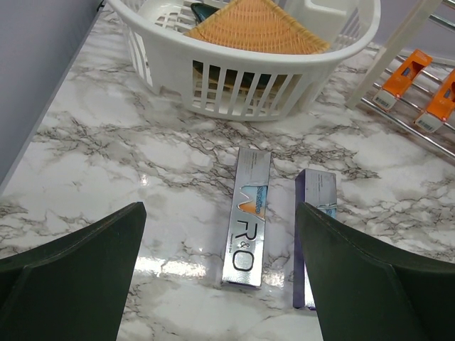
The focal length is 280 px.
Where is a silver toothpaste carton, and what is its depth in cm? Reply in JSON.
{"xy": [242, 268], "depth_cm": 32.8}
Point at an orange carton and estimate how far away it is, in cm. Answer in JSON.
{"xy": [402, 78], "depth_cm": 48.6}
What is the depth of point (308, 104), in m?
0.47
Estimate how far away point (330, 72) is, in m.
0.40
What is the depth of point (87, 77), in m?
0.47
